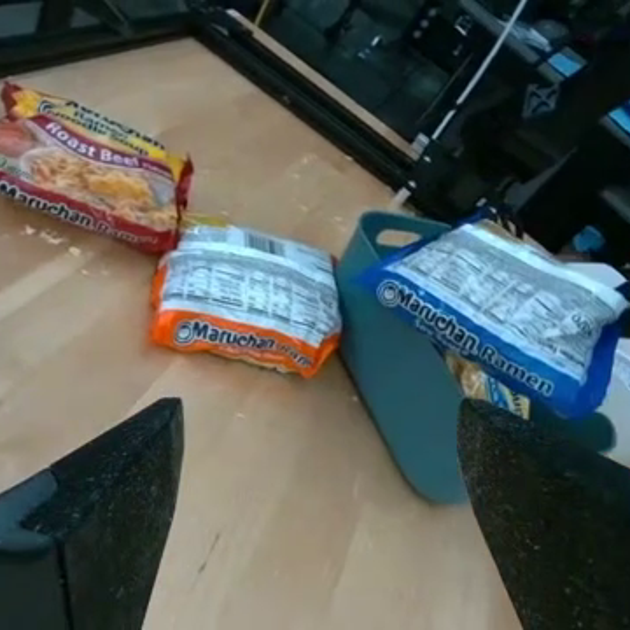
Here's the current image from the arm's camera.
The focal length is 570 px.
Does going left move the gripper away from the blue-and-white noodle packet at x=508, y=308? True or false?
True.

Quick question: if the gripper goes left, does it move toward the red-and-yellow Maruchan Roast Beef packet at x=107, y=189? True or false?
True.

Would a 0.14 m forward shift leave the gripper's fingertips beyond the red-and-yellow Maruchan Roast Beef packet at x=107, y=189? True or false?
False.

